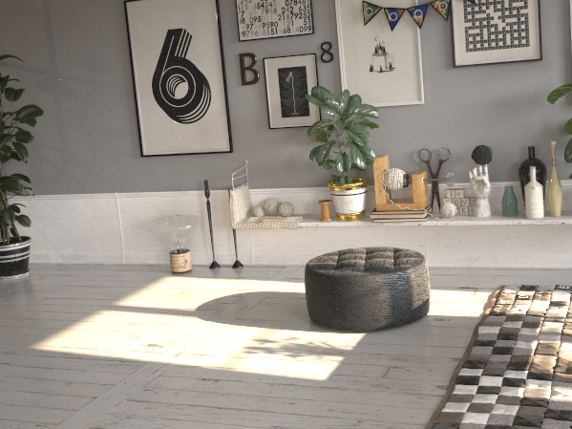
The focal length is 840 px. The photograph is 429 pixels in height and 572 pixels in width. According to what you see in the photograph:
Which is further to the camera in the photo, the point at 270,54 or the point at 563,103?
the point at 270,54

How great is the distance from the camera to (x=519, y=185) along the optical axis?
18.8 ft

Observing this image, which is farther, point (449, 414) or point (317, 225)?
point (317, 225)

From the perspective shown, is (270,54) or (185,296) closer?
(185,296)

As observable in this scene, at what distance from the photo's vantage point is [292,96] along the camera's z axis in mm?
6205

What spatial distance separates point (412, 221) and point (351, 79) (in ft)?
3.64

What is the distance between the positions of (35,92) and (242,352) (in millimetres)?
3564

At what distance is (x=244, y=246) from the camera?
6.62 m

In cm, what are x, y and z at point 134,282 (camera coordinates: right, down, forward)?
(-114, 51, 637)

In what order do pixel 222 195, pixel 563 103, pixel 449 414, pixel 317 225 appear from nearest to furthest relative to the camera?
pixel 449 414 → pixel 563 103 → pixel 317 225 → pixel 222 195

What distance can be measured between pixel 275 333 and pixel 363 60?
7.11 feet

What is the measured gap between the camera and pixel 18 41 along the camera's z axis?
23.1ft

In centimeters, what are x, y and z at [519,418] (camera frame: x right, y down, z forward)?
(94, 82, 344)

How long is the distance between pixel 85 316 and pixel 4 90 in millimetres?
2222

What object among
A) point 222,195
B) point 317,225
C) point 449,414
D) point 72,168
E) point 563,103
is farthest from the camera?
point 72,168

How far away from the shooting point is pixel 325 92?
5.71m

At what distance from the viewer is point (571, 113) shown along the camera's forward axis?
5540 mm

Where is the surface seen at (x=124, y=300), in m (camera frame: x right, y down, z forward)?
(-1.12, 0.60, 5.87)

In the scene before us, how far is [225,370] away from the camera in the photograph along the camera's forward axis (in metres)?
4.35

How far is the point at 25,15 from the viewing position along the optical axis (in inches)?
274

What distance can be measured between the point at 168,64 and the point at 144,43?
0.87 feet

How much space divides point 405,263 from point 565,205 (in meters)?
1.49

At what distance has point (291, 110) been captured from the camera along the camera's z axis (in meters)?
6.23
